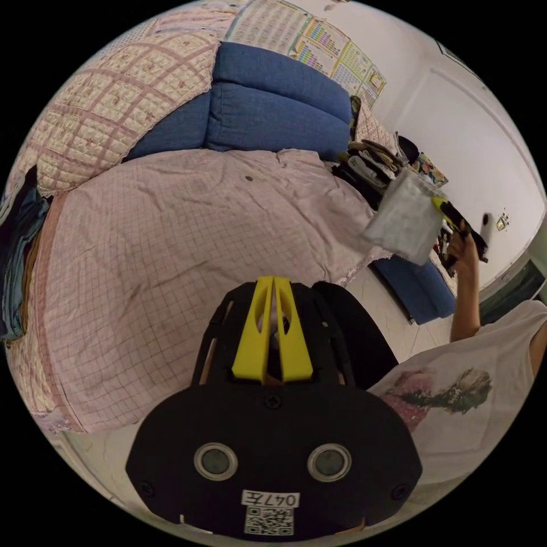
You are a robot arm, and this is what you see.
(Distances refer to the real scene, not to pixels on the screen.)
The spot at pixel column 237, row 196 and the spot at pixel column 243, row 216 sit about 231 millimeters from each other.
The spot at pixel column 243, row 216 and the spot at pixel column 289, row 179 differ in depth, and the closer of them is the spot at pixel column 243, row 216.
The range from the camera to the spot at pixel column 340, row 262 is 1112 millimeters.
Depth-wise, of the spot at pixel column 137, row 254 and the spot at pixel column 393, row 265, the nearer is the spot at pixel column 137, row 254.
Along the camera's viewing axis, the spot at pixel column 278, row 155 is 1713 millimeters out.
The distance from the camera to the spot at pixel column 237, row 196 is 1071 millimeters.
The spot at pixel column 278, row 155 and the spot at pixel column 393, row 265 sit about 3365 millimeters from each other.
Measured point to point, the spot at pixel column 289, row 179 and the spot at pixel column 340, row 262 are 1051 millimeters apart.
